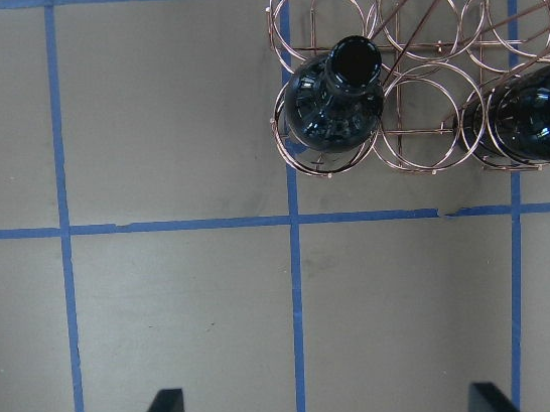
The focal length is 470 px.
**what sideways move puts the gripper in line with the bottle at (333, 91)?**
From here, 1.2 cm to the right.

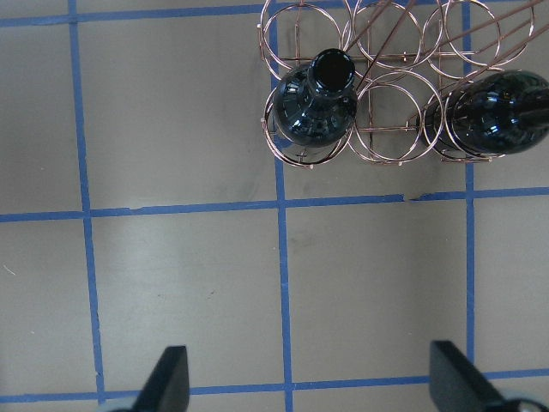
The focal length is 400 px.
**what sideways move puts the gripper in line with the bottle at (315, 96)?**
From here, 1.3 cm to the right.

